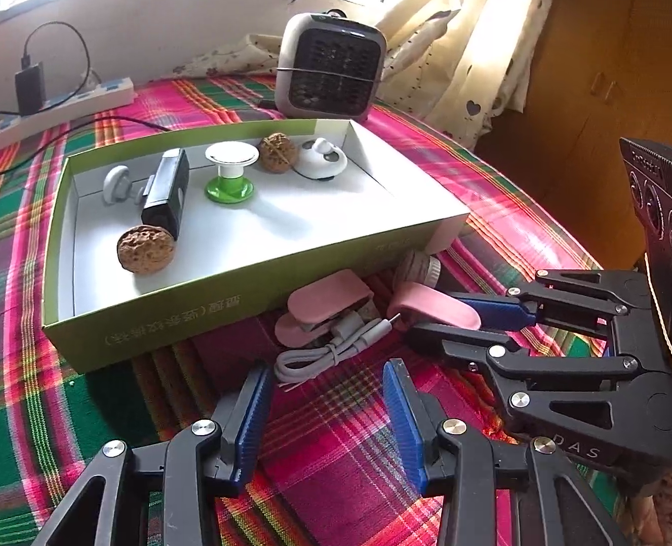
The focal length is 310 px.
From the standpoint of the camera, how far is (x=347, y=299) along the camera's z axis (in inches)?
5.46

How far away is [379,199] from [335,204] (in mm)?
42

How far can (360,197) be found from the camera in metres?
0.235

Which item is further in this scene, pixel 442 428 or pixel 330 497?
pixel 330 497

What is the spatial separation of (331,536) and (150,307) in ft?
0.350

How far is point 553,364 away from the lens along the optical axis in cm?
9.6

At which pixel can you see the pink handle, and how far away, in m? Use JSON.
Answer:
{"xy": [435, 306], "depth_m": 0.146}

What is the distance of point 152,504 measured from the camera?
74 mm

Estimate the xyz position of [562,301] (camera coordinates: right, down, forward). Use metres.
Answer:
(0.114, 0.013, 0.126)

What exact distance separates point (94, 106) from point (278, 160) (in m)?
0.294

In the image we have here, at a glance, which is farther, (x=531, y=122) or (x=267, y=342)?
(x=531, y=122)

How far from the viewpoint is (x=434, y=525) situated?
0.091 meters

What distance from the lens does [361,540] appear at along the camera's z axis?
0.084 m

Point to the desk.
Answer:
(50, 399)

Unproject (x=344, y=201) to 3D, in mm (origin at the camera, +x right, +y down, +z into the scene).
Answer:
(6, -53, 225)

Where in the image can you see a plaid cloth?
[25, 399]

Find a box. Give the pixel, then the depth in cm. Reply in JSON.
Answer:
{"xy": [248, 293], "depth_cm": 12.3}

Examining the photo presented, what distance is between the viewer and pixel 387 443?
0.380 feet

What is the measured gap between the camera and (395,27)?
49.4cm

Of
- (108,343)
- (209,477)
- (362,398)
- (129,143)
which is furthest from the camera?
(129,143)

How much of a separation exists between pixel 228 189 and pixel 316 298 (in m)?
0.108
